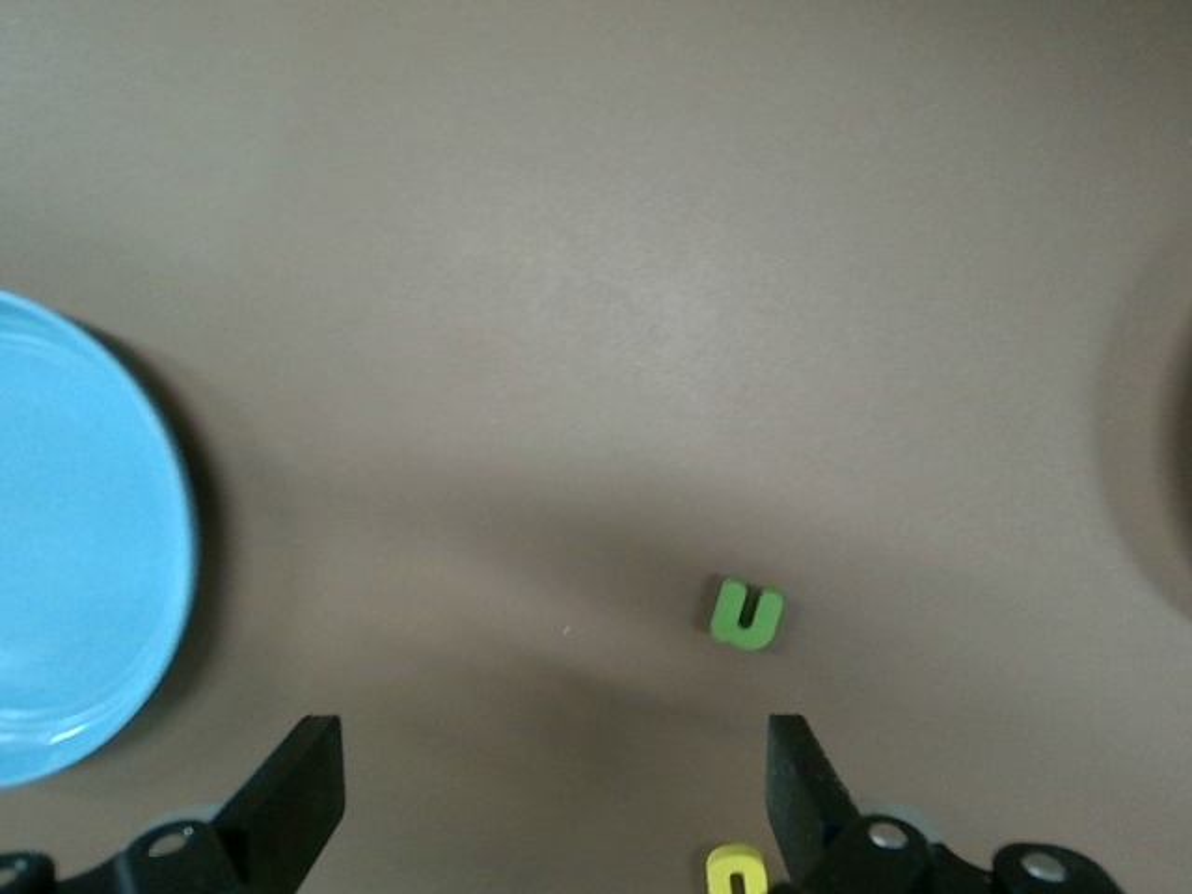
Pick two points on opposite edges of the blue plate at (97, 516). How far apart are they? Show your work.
True size ≈ 15.5 cm
Edges: (98, 345), (98, 747)
Apparent size = 747 - 345 = 402 px
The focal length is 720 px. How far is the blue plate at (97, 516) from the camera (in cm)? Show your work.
Depth = focal length · true size / apparent size = 720 · 15.5 / 402 = 27.8 cm
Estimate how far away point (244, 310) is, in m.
0.290
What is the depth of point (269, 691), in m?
0.300
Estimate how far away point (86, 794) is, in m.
0.309
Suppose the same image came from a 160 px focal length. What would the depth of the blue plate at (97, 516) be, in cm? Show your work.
Depth = focal length · true size / apparent size = 160 · 15.5 / 402 = 6.2 cm
